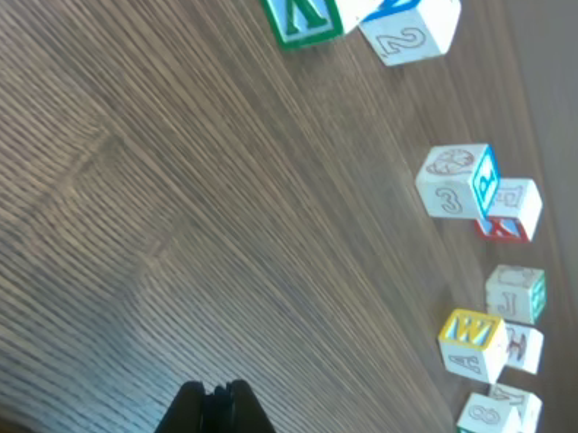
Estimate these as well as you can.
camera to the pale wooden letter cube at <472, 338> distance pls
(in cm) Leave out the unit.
29
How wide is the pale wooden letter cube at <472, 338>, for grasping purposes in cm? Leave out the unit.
4
